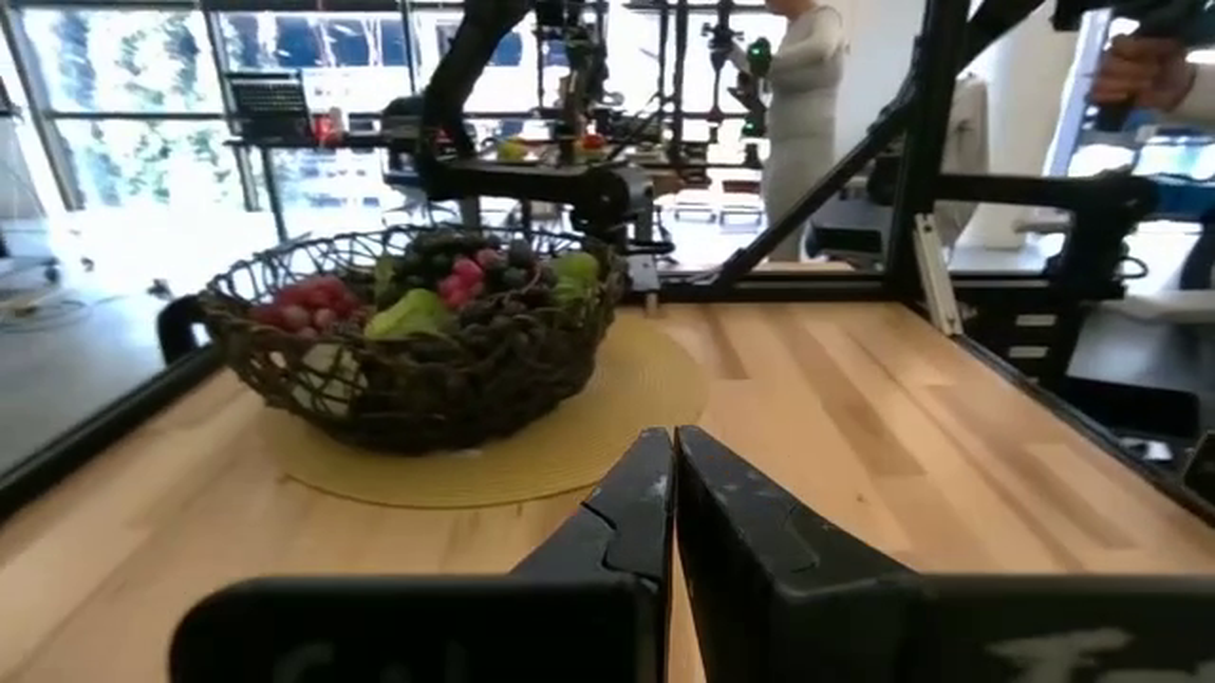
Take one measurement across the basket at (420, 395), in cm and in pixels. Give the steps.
Physical size: about 25.4 cm
Opposite edges: (222, 351), (606, 330)
Apparent size = sqrt((606 - 222)^2 + (351 - 330)^2) = 385 px
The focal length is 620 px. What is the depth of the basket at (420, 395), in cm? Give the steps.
Depth = focal length * physical size / apparent size = 620 * 25.4 / 385 = 40.9 cm
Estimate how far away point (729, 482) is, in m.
0.081
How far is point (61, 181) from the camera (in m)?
4.001
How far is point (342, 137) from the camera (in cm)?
394.7
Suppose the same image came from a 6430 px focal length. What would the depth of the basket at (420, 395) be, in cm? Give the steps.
Depth = focal length * physical size / apparent size = 6430 * 25.4 / 385 = 424.2 cm
